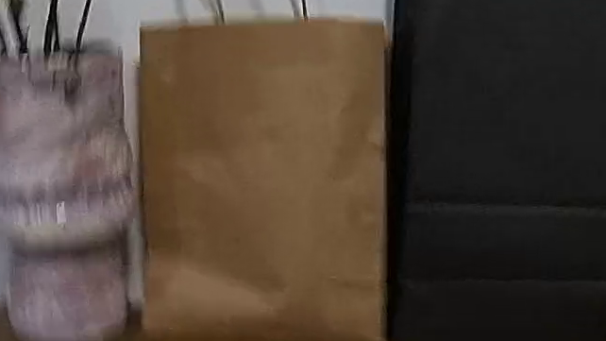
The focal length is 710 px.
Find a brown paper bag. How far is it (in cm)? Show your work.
Location: (264, 128)
Opposite edges: (141, 131), (384, 134)
Span in the image = sqrt((384 - 141)^2 + (134 - 131)^2) = 243 px
Real span: about 20.7 cm
Depth = focal length * real span / span in the image = 710 * 20.7 / 243 = 60.5 cm
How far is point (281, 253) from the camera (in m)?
0.586
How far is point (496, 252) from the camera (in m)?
0.559
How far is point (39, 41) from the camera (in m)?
0.566
